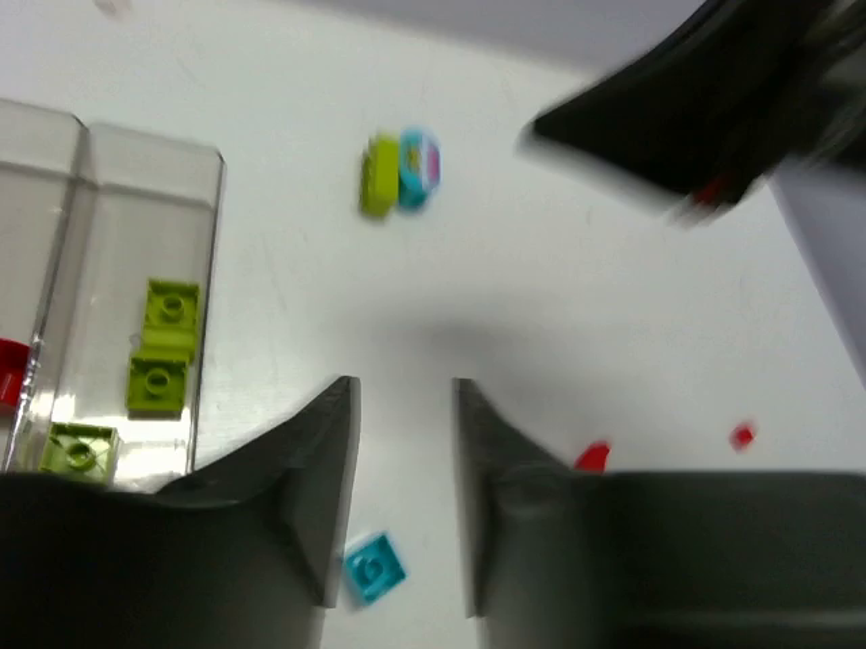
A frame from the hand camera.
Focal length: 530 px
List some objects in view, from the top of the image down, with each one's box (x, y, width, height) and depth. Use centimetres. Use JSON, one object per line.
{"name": "clear plastic container", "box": [4, 126, 219, 365], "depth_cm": 37.1}
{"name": "green toy brick", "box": [360, 135, 39, 83], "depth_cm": 43.1}
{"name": "green toy brick", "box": [142, 279, 58, 82], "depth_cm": 33.8}
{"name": "green toy brick", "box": [126, 349, 62, 67], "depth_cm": 31.8}
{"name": "green toy brick", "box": [39, 423, 80, 61], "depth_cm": 28.6}
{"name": "blue toy brick", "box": [344, 534, 62, 70], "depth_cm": 33.4}

